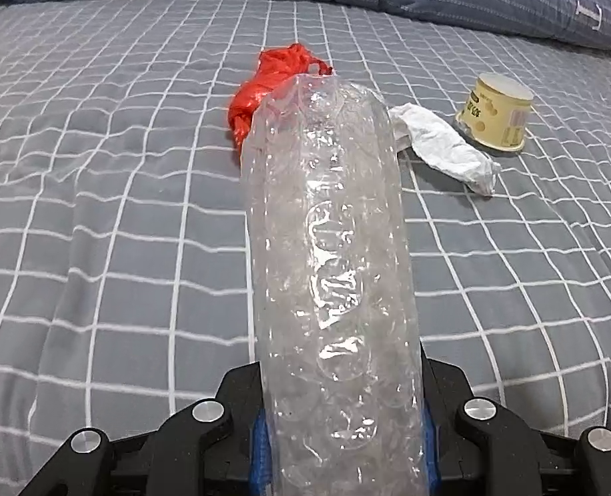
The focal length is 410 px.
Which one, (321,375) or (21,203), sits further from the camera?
(21,203)

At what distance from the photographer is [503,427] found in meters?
0.068

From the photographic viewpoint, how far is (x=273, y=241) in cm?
8.5

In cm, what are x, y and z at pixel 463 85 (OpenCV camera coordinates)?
(22.9, -24.0, 54.0)

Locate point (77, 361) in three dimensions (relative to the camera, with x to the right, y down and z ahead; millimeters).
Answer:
(-134, 66, 208)

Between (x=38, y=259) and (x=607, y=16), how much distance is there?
4.338ft

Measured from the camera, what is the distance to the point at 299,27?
2.089 ft

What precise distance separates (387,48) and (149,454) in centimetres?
68.0

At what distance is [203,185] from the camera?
32.0cm

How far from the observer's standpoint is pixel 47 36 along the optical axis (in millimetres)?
563

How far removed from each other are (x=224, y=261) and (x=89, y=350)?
11.0cm

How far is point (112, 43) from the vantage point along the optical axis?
0.539m

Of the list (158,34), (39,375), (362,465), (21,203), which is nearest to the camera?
(362,465)

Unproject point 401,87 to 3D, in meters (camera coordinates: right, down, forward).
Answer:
(0.124, -0.212, 0.500)

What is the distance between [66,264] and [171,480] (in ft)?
0.798

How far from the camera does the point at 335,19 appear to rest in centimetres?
68.6

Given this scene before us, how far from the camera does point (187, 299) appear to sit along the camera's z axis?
247 millimetres

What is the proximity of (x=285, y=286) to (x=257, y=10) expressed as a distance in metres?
0.762

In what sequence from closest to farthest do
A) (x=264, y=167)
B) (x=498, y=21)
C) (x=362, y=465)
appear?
(x=362, y=465) → (x=264, y=167) → (x=498, y=21)

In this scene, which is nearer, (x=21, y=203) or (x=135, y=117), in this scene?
(x=21, y=203)

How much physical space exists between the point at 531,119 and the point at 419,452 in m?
0.561

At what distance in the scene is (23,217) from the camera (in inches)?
10.82

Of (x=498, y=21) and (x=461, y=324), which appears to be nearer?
(x=461, y=324)
